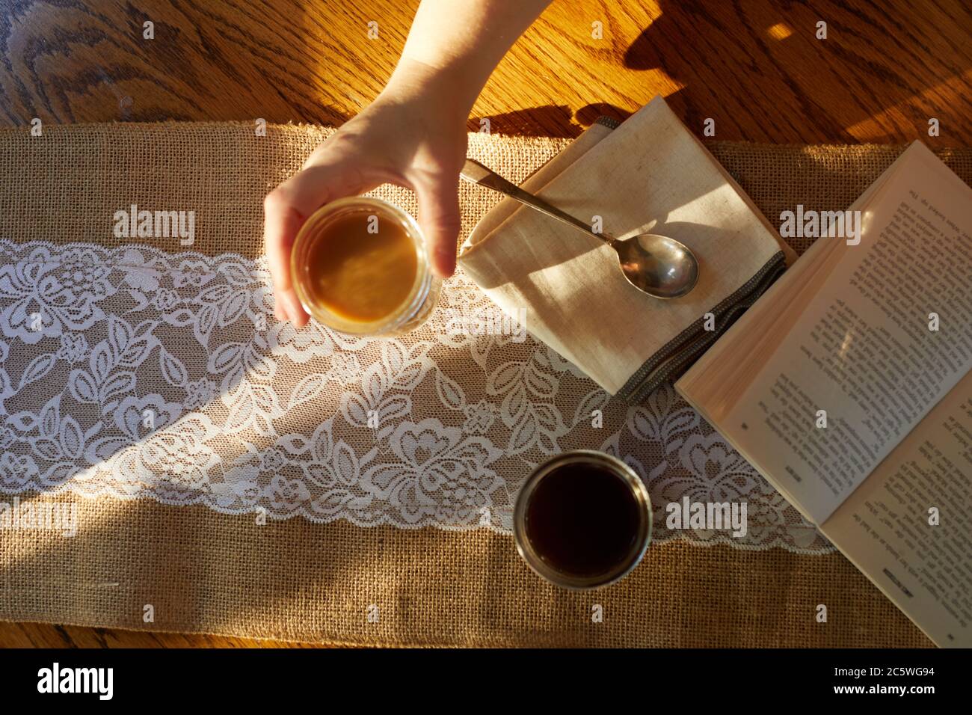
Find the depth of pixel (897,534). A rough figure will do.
approximately 558 mm
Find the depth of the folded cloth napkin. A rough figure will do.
approximately 572 mm
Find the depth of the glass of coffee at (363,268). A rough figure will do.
approximately 527 mm
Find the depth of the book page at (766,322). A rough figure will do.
approximately 563 mm
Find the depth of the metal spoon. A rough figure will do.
approximately 564 mm
